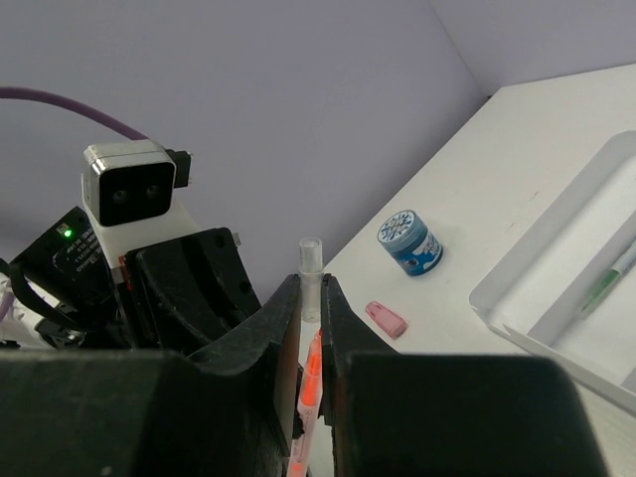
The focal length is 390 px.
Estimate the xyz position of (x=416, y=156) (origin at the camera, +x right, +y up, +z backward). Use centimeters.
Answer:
(19.1, 16.8, -82.7)

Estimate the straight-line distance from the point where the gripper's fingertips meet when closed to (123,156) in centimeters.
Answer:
13.1

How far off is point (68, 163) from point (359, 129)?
0.513 meters

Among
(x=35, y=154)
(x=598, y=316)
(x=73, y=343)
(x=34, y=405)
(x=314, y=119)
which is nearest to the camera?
(x=34, y=405)

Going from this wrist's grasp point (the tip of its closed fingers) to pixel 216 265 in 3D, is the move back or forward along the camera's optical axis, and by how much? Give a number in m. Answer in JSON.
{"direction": "forward", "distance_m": 0.076}

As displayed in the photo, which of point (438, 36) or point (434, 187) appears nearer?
point (434, 187)

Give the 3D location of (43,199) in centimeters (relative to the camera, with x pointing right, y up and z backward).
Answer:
(-45.3, 5.8, -61.6)

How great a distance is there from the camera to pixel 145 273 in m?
0.203

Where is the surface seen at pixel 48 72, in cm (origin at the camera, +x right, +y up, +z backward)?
(-42.8, 25.1, -59.2)

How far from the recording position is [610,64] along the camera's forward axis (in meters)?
0.574

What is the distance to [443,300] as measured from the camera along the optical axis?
0.476 m

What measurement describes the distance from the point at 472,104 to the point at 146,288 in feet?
2.706

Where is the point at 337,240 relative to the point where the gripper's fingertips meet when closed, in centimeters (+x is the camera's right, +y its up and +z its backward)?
(2.8, 0.8, -65.8)

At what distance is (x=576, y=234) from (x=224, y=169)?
0.554 meters

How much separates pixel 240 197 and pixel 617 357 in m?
0.600

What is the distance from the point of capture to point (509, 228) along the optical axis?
489mm

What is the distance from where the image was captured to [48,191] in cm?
61.6

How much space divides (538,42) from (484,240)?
15.25 inches

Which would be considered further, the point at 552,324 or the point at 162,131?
the point at 162,131

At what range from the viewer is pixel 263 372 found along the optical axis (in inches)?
2.47

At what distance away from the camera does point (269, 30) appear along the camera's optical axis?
0.685 metres

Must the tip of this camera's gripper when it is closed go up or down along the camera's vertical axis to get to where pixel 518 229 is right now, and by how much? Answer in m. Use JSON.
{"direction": "up", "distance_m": 0.027}

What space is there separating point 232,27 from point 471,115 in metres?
0.524

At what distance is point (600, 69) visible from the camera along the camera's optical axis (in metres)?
0.593

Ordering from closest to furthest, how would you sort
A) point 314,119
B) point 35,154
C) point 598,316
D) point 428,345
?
point 598,316, point 428,345, point 35,154, point 314,119

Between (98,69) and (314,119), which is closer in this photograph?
(98,69)

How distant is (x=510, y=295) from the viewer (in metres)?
0.411
